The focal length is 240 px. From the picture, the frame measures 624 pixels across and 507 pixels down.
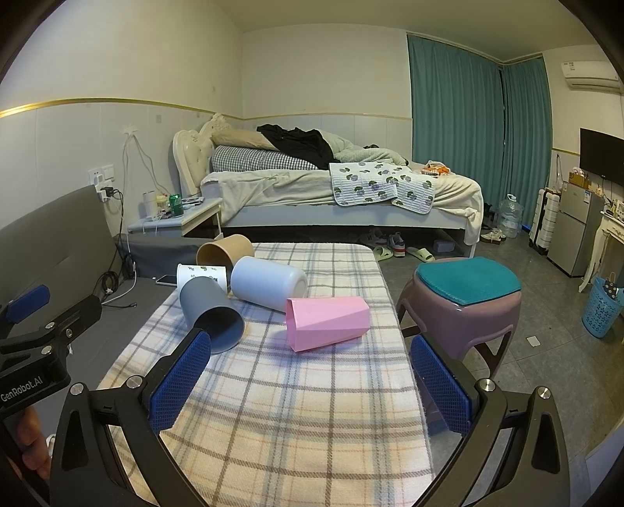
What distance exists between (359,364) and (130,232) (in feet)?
4.279

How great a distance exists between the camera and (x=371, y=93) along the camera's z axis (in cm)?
232.5

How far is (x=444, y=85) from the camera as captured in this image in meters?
2.139

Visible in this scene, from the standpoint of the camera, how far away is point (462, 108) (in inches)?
88.31

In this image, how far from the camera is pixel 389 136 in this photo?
2547 mm

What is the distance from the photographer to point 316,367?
0.262 meters

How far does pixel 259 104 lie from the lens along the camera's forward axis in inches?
96.06

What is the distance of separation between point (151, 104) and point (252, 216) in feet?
3.428

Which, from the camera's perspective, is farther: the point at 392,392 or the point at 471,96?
the point at 471,96

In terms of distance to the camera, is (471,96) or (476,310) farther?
(471,96)

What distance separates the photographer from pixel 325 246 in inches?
22.82

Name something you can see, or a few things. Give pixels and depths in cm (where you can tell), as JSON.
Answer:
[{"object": "plaid-covered table", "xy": [293, 410], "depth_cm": 21.0}, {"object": "white leaf-print cup", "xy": [203, 271], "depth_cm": 35.8}, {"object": "pink faceted cup", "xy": [328, 322], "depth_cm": 26.5}, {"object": "purple stool", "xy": [464, 308], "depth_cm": 41.4}, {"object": "dark grey cup", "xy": [211, 312]}, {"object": "brown paper cup", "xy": [224, 250], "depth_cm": 38.8}]

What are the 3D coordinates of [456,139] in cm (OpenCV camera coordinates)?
(192.2, -162.8, 246.4)

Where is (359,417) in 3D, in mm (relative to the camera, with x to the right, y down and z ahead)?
(47, 153, 198)

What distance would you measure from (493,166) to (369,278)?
3541 millimetres

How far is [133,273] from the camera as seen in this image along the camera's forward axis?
0.820 metres

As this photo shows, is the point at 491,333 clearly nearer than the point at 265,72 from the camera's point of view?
Yes

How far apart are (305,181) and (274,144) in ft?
1.426
